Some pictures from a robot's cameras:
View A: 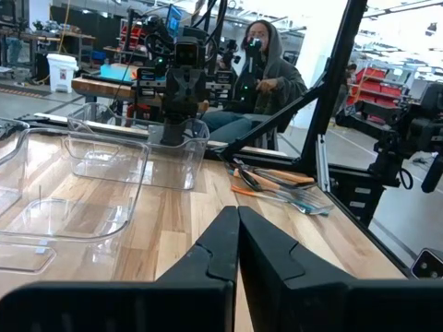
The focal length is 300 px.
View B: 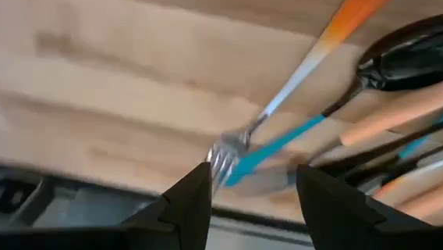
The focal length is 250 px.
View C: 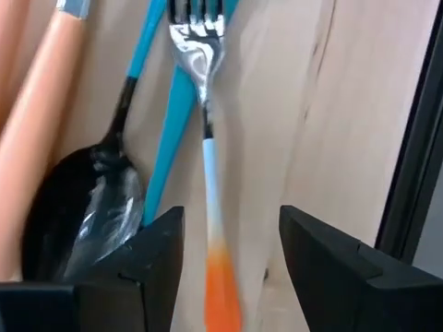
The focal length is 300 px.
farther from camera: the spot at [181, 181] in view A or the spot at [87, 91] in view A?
the spot at [87, 91] in view A
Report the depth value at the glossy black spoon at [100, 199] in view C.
It's about 12.5 cm away.
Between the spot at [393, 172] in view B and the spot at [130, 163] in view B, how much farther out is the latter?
Close to 5.3 cm.
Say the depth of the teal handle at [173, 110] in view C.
Its depth is about 12.5 cm.
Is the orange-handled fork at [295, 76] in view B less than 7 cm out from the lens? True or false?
False
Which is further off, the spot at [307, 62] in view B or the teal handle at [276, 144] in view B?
The teal handle at [276, 144] in view B, I'd say.
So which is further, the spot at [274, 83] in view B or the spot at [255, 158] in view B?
The spot at [255, 158] in view B lies farther out.
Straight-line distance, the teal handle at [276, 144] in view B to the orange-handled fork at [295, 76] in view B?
The distance is about 5.9 cm.
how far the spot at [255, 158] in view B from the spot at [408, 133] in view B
~10.8 cm
